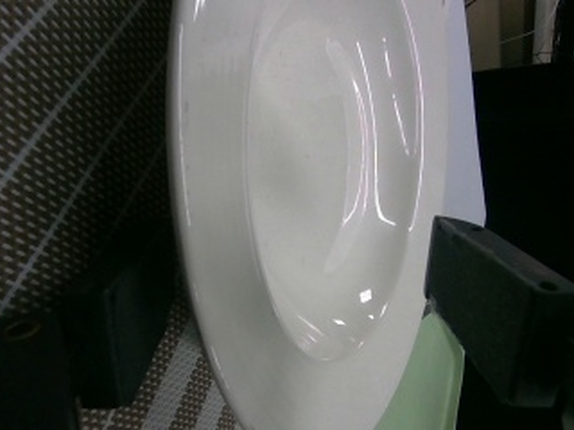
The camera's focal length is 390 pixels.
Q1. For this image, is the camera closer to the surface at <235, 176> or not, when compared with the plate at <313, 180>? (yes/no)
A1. yes

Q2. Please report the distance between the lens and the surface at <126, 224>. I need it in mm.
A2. approx. 87mm

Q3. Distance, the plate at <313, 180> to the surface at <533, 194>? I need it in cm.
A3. approx. 133.7cm

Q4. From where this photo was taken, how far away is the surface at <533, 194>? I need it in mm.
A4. approx. 1256mm

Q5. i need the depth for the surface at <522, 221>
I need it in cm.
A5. approx. 126.3cm

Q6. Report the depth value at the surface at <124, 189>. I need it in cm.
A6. approx. 9.1cm

